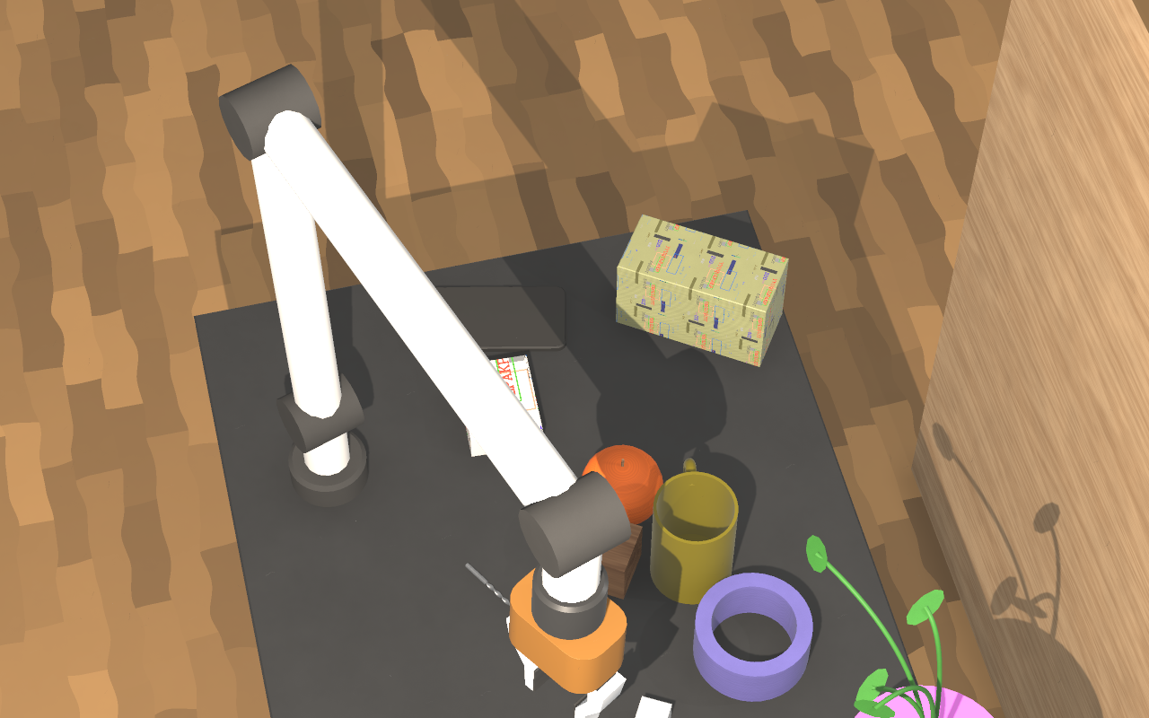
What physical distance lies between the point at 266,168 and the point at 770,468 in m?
0.638

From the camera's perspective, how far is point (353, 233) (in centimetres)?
185.0

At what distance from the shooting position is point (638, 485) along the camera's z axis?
225.7 cm

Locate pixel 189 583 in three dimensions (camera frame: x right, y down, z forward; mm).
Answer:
(-460, 269, 2964)

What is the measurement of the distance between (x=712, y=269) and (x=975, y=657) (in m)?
0.777

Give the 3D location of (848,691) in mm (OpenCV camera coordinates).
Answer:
(245, 297, 2210)

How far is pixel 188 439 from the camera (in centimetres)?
308.1

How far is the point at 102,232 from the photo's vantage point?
128.62 inches

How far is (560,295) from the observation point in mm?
2449

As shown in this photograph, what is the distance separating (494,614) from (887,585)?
0.841 meters

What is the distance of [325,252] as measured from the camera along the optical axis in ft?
10.657

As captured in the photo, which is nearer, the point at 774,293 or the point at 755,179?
the point at 774,293

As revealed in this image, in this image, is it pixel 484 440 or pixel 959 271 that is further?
pixel 959 271

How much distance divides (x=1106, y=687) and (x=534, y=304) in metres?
0.692

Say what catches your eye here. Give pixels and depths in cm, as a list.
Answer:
- box [700, 290]: 234.9 cm
- mug [692, 519]: 227.6 cm

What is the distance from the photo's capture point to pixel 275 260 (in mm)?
2043

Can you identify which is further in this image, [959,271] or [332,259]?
[332,259]

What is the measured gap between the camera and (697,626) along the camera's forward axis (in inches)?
86.31
